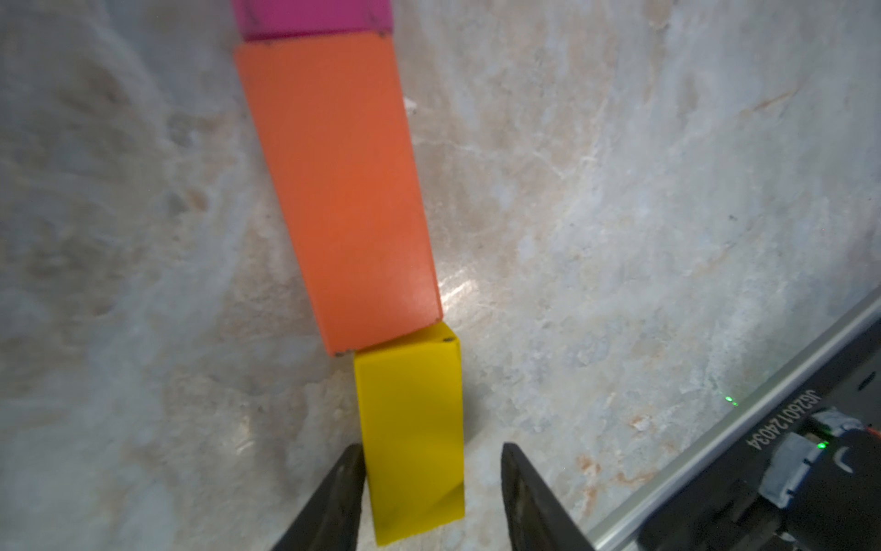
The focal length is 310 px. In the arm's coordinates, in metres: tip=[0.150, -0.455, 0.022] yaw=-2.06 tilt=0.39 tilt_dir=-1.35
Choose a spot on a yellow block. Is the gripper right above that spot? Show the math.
Yellow block: at (408, 372)
Where the gripper would land: (434, 455)
Error right in the picture ≈ -0.008 m
Error up in the picture ≈ 0.031 m
Picture right, in the arm's axes = (cos(yaw), sin(yaw)) = (cos(-2.06), sin(-2.06)) = (-0.470, -0.883)
Picture up, in the arm's axes = (-sin(yaw), cos(yaw)) = (0.883, -0.470)
Move = error right × picture right + error up × picture up = -0.008 × (-0.470, -0.883) + 0.031 × (0.883, -0.470) = (0.031, -0.008) m
Target = tip + move = (0.150, -0.455) + (0.031, -0.008) = (0.181, -0.463) m
Length of the move = √(0.031² + (-0.008)²) = 0.032 m
Lined up (within 0.02 m)? 0.032 ≥ 0.02, so no
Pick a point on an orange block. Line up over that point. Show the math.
Orange block: at (322, 85)
Where the gripper would land: (434, 455)
Error right in the picture ≈ -0.025 m
Error up in the picture ≈ 0.092 m
Picture right, in the arm's axes = (cos(yaw), sin(yaw)) = (cos(-2.06), sin(-2.06)) = (-0.470, -0.883)
Picture up, in the arm's axes = (-sin(yaw), cos(yaw)) = (0.883, -0.470)
Move = error right × picture right + error up × picture up = -0.025 × (-0.470, -0.883) + 0.092 × (0.883, -0.470) = (0.093, -0.021) m
Target = tip + move = (0.150, -0.455) + (0.093, -0.021) = (0.243, -0.476) m
Length of the move = √(0.093² + (-0.021)²) = 0.095 m
Lined up already (within 0.02 m)? 0.095 ≥ 0.02, so no
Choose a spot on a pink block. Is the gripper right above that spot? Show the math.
Pink block: at (267, 19)
Where the gripper would land: (434, 455)
Error right in the picture ≈ -0.034 m
Error up in the picture ≈ 0.101 m
Picture right, in the arm's axes = (cos(yaw), sin(yaw)) = (cos(-2.06), sin(-2.06)) = (-0.470, -0.883)
Picture up, in the arm's axes = (-sin(yaw), cos(yaw)) = (0.883, -0.470)
Move = error right × picture right + error up × picture up = -0.034 × (-0.470, -0.883) + 0.101 × (0.883, -0.470) = (0.105, -0.017) m
Target = tip + move = (0.150, -0.455) + (0.105, -0.017) = (0.255, -0.472) m
Length of the move = √(0.105² + (-0.017)²) = 0.106 m
Lined up (within 0.02 m)? 0.106 ≥ 0.02, so no
